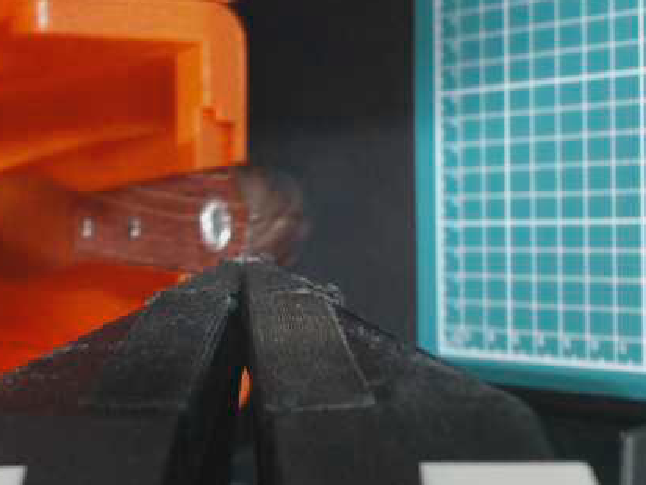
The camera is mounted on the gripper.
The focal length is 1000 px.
depth check: pixel [277, 135] vs pixel [28, 276], which is farther
Use a full sentence.
Answer: Looking at pixel [277, 135] and pixel [28, 276], the one further back is pixel [277, 135].
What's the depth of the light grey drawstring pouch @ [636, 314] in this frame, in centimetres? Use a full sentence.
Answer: I don't see the light grey drawstring pouch anywhere in the frame.
Report the point-to-point distance between pixel [485, 133] and the rack bin @ [91, 38]. Measure in centimetres. Use a full sentence.
Answer: The estimated distance from the rack bin @ [91, 38] to pixel [485, 133] is 18.2 centimeters.
